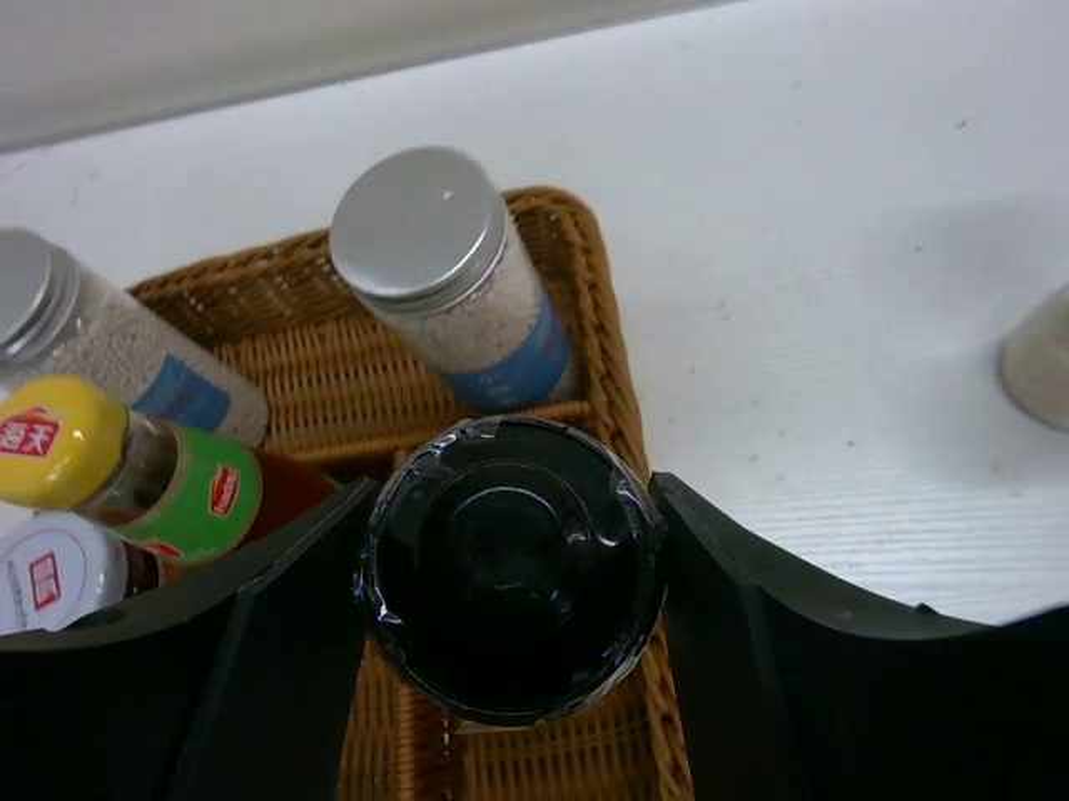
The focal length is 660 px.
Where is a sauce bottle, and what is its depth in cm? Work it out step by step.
Location: (184, 493)
Opposite edges: (131, 543), (176, 424)
Apparent size = √((176 - 131)² + (543 - 424)²) = 127 px
Actual size ≈ 3.6 cm
Distance from the camera = focal length · actual size / apparent size = 660 · 3.6 / 127 = 18.7 cm
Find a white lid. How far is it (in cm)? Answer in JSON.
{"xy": [60, 566], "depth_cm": 25.0}
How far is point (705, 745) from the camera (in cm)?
10.2
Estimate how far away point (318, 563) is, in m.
0.10
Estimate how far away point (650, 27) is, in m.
0.45
